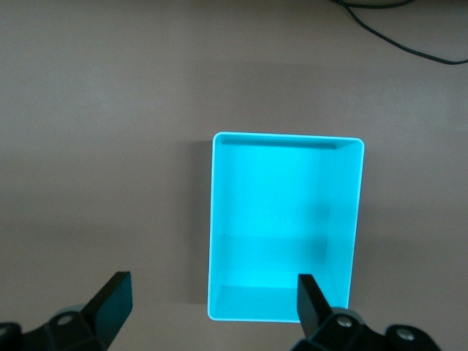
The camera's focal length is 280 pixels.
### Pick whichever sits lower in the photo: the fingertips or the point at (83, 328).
the point at (83, 328)

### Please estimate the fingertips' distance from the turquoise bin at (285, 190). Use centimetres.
approx 41.1 centimetres

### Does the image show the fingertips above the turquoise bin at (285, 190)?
no

